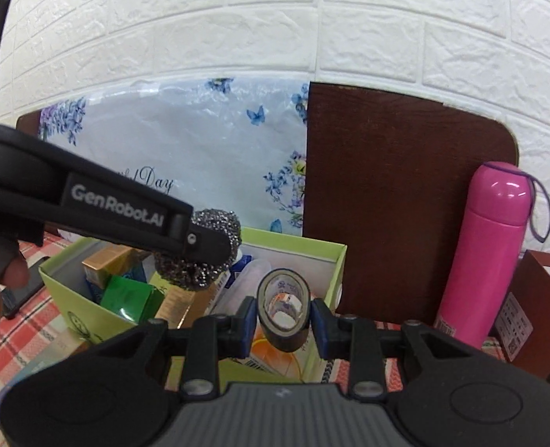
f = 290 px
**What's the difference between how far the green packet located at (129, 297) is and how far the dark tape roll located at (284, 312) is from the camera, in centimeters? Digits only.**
10

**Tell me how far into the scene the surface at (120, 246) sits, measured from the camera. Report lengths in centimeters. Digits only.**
28

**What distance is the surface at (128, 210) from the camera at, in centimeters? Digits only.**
8

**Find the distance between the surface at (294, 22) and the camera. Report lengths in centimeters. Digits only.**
24

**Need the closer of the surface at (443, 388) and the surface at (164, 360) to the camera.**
surface at (443, 388)

